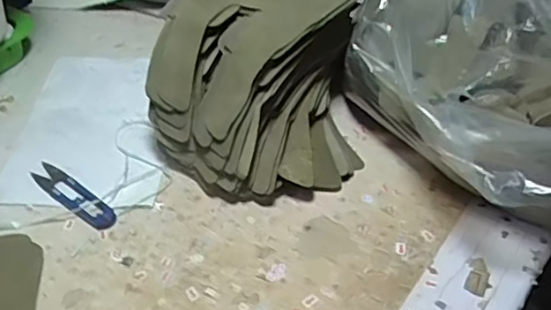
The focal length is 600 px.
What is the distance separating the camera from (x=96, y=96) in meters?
0.600

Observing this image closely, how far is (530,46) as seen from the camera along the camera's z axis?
44.0cm

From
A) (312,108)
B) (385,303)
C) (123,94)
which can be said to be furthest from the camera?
(123,94)

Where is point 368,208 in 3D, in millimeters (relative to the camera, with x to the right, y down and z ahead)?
(75, 43, 484)

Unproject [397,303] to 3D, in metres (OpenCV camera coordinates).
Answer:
(0.085, 0.104, 0.421)

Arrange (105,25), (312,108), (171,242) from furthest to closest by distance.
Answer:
(105,25) → (312,108) → (171,242)

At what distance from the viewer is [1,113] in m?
0.589

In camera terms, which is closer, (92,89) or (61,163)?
(61,163)

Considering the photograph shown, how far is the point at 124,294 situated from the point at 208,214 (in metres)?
0.094

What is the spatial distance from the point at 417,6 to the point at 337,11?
68mm

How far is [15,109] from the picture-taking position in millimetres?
594

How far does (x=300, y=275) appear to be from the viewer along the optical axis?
0.443 m

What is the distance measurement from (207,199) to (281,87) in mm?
111

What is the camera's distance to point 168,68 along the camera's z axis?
1.588 ft

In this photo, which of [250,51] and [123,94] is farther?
[123,94]

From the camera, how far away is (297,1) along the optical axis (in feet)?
1.648

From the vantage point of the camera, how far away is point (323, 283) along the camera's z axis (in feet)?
1.432

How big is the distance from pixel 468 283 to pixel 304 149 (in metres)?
0.166

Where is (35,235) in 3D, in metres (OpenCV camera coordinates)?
(-0.195, 0.065, 0.476)

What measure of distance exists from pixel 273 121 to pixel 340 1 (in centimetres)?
11.4

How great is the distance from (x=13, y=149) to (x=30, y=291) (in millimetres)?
174

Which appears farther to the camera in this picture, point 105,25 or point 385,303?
point 105,25

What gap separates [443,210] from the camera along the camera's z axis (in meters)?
0.477
